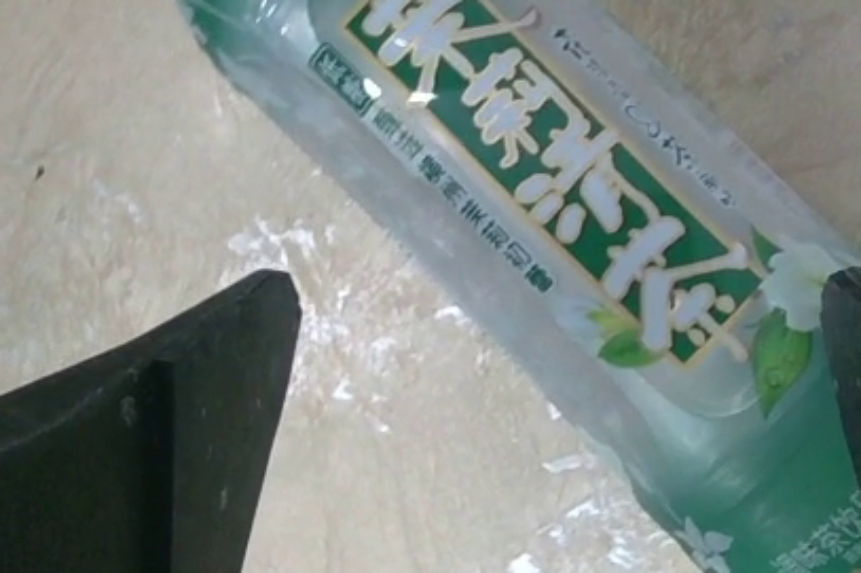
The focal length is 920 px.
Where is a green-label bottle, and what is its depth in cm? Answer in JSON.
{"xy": [608, 231], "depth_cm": 14.9}
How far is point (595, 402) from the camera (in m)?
0.154
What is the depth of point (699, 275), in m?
0.149
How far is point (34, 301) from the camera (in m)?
0.275
